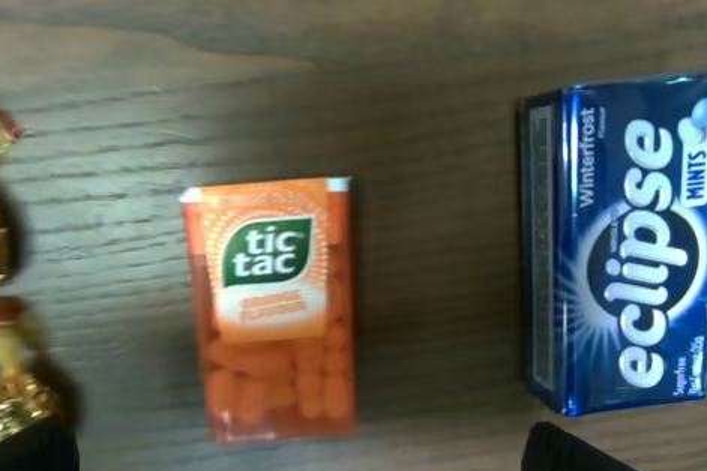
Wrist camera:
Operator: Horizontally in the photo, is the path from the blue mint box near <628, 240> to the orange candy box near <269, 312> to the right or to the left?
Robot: Left.
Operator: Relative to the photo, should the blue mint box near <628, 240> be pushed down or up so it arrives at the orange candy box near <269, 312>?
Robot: Down.
